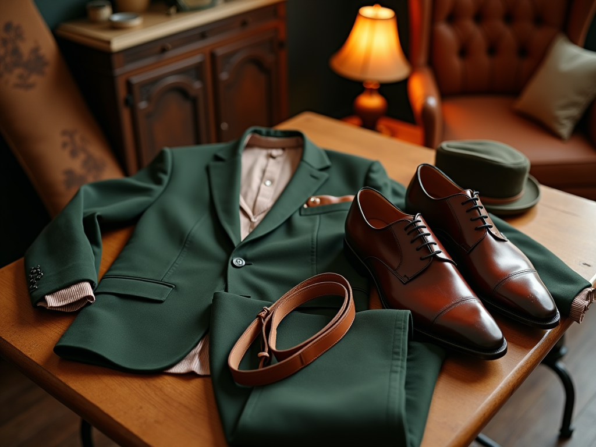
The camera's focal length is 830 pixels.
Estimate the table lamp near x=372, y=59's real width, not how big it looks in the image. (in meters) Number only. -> 0.239
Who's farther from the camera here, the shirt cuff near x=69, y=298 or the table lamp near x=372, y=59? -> table lamp
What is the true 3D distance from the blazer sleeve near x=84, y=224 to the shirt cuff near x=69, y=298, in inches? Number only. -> 7.7
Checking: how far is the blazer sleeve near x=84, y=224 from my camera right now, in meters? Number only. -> 1.513
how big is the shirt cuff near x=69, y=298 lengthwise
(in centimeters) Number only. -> 9.2
